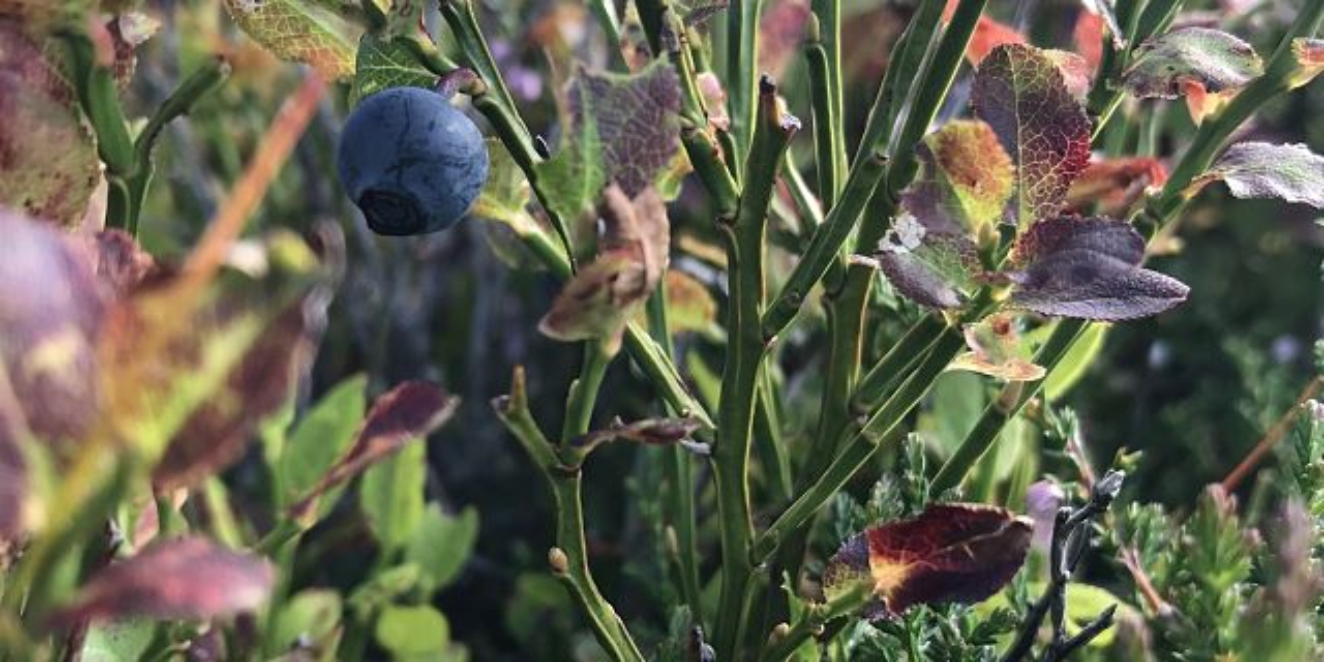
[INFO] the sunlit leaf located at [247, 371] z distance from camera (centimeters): 10
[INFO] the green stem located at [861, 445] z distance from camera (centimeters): 13
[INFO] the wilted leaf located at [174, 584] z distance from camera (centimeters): 10
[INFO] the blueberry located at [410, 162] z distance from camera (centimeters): 13
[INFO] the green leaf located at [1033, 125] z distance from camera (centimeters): 13
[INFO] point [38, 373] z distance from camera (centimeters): 10
